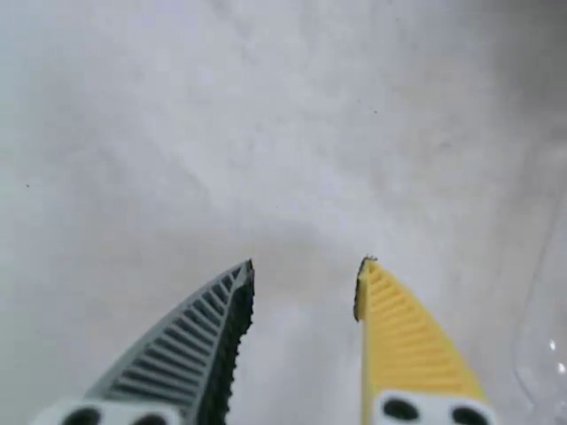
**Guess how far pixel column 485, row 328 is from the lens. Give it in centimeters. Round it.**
around 14 centimeters

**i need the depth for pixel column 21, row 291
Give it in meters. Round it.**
around 0.18 meters

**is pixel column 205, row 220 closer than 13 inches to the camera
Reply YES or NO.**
YES

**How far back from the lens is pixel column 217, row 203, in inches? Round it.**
around 6 inches

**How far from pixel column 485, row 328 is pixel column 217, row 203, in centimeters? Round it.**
around 11 centimeters

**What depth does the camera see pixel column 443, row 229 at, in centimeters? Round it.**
around 15 centimeters

